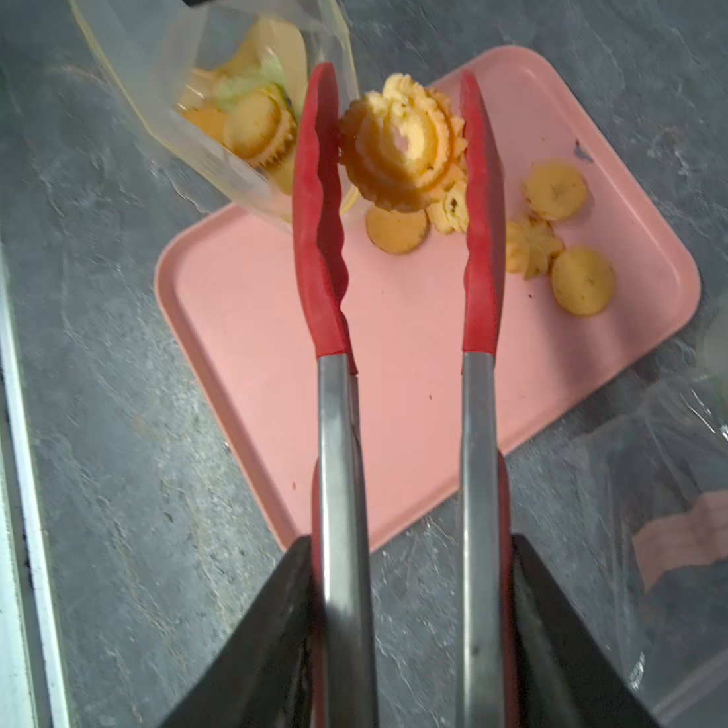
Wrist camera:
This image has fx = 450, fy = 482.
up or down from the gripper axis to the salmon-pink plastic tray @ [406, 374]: down
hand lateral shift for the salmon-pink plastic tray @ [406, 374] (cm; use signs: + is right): -0.6
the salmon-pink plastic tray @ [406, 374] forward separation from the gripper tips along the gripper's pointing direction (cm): 17.6
